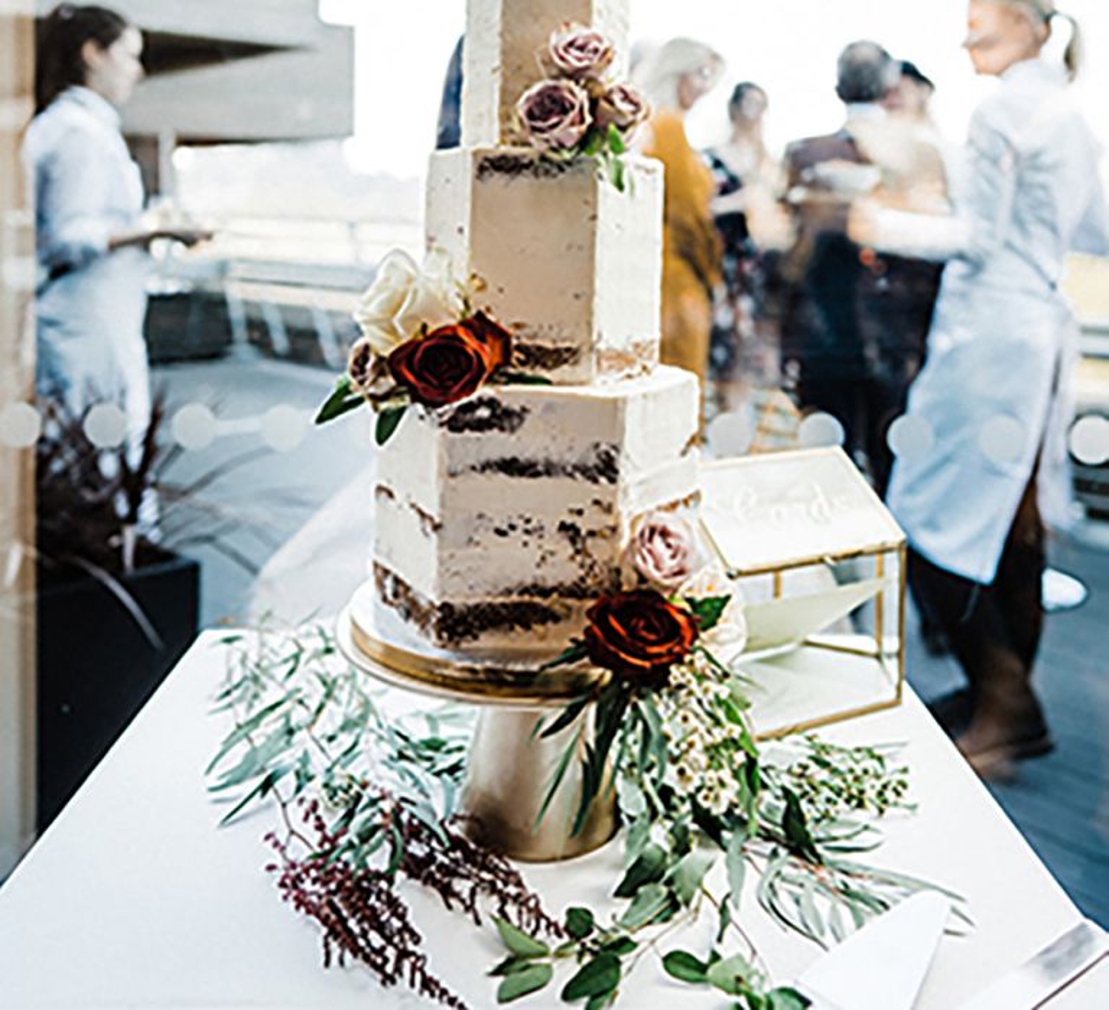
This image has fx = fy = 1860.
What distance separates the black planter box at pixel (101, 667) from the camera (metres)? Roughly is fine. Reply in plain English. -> The distance from the camera to the black planter box at pixel (101, 667) is 2.68 metres.
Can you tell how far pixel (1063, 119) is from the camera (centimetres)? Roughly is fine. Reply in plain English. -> Pixel (1063, 119) appears at a camera distance of 242 centimetres.
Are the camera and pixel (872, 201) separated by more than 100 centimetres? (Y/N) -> Y.
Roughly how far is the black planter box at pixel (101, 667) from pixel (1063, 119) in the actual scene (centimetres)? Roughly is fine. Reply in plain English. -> The straight-line distance between the black planter box at pixel (101, 667) and pixel (1063, 119) is 153 centimetres.
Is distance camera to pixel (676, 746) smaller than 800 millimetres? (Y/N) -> N.
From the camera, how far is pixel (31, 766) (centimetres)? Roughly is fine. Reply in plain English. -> In this image, the depth of pixel (31, 766) is roughly 268 centimetres.
